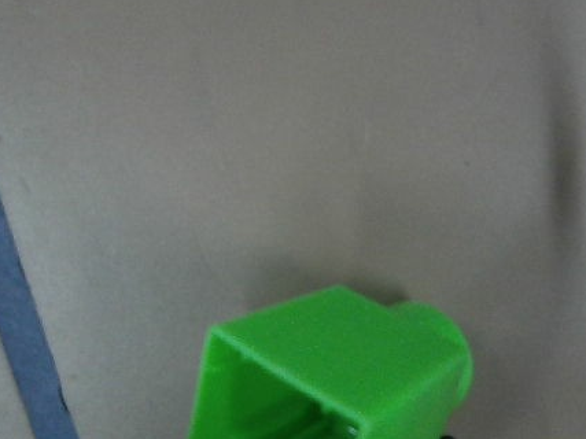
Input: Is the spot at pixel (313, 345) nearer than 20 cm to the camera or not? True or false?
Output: true
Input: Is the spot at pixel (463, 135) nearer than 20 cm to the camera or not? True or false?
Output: true
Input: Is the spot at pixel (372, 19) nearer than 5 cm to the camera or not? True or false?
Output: false
